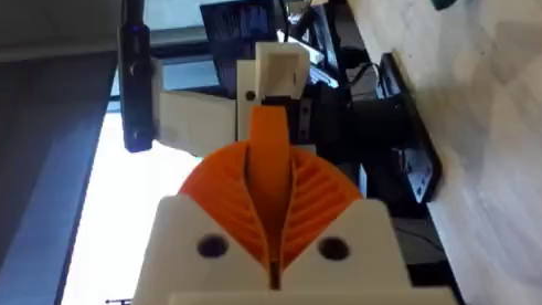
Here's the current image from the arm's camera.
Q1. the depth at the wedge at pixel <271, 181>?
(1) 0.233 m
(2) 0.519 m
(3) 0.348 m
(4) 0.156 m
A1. 4

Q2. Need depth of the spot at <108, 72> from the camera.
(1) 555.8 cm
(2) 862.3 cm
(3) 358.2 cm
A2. 3

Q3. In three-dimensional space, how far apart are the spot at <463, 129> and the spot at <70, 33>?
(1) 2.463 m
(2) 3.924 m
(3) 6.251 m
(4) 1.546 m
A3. 2

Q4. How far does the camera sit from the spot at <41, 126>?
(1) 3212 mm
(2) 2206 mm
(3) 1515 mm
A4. 1

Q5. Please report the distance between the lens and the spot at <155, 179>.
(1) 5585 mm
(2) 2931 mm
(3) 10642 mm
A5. 2

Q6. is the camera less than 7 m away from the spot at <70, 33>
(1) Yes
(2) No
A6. 1

